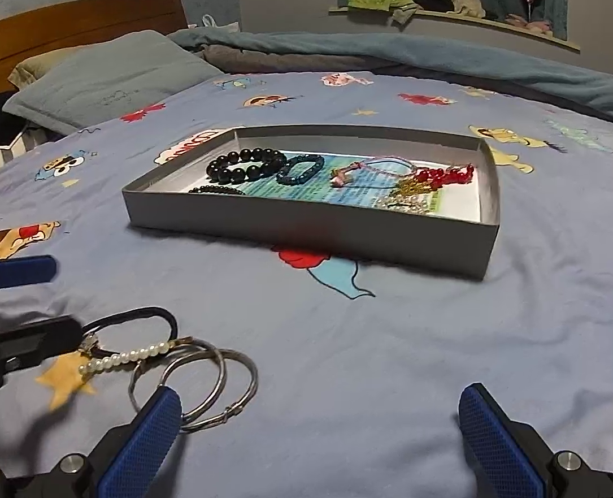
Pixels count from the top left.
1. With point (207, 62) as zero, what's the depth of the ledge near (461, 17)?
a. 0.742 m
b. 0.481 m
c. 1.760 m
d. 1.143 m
b
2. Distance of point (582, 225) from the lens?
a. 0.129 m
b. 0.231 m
b
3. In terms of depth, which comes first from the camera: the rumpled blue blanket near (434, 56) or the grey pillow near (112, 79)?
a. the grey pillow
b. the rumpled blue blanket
a
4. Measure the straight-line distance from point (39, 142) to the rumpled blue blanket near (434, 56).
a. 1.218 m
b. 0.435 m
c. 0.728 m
a
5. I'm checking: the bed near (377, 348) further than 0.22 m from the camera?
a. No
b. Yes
a
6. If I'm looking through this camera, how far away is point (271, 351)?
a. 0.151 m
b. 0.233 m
a
